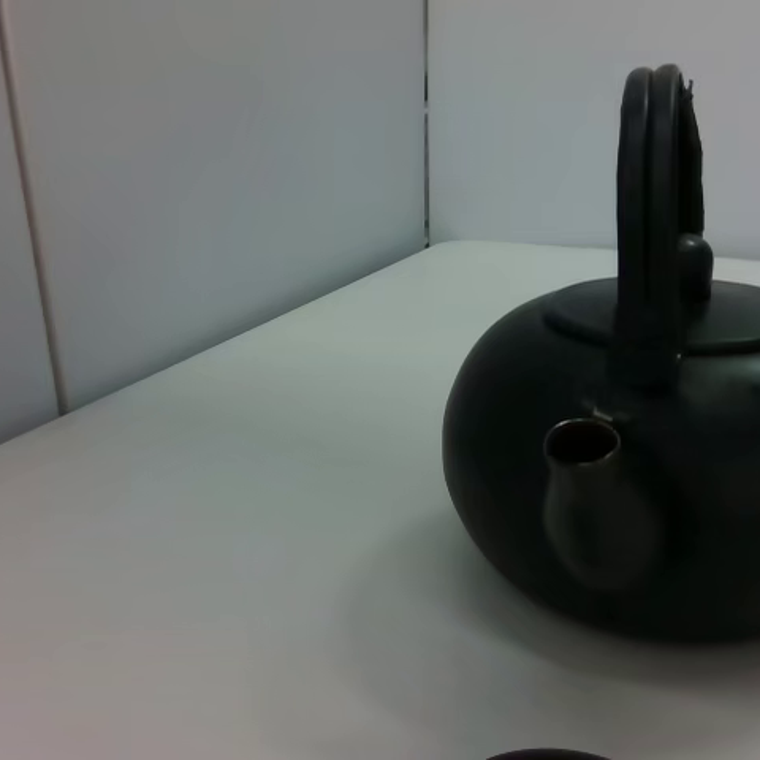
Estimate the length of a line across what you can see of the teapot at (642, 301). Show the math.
Actual size ≈ 15.4 cm
Endpoints: (642, 68), (642, 635)
Size in pixels = 635 - 68 = 567 px
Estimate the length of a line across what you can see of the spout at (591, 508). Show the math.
Actual size ≈ 2.4 cm
Endpoints: (546, 532), (637, 484)
Size in pixels = sqrt((637 - 546)^2 + (532 - 484)^2) = 103 px
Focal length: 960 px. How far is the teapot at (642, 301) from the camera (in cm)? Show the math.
Distance = focal length * actual size / size in pixels = 960 * 15.4 / 567 = 26.1 cm
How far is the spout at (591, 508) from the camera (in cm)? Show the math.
Distance = focal length * actual size / size in pixels = 960 * 2.4 / 103 = 22.4 cm
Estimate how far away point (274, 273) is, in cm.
60.5
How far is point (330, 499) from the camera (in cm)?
37.3
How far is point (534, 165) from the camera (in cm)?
71.9
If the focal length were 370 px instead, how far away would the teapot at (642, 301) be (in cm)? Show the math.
Distance = focal length * actual size / size in pixels = 370 * 15.4 / 567 = 10.0 cm
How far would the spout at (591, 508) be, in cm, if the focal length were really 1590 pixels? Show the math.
Distance = focal length * actual size / size in pixels = 1590 * 2.4 / 103 = 37.0 cm
